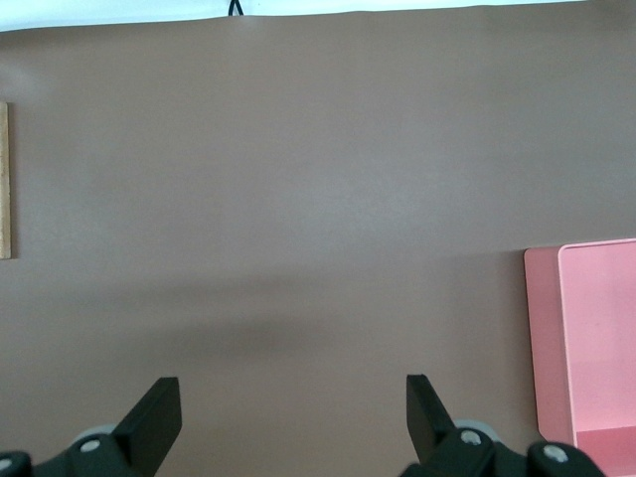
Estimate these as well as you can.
> Quick one: depth of point 363,411?
23.7 inches
> Please give distance of point 425,23 from point 516,304.
18.5 inches
> Is point 104,181 farther from the camera than point 574,434, or is it the other way around?
point 104,181
> Find the depth of point 97,107.
23.3 inches
> What's the camera's distance to point 182,38?
23.4 inches
> Camera distance of point 516,304?
24.0 inches
> Give me the depth of point 425,23.
23.8 inches
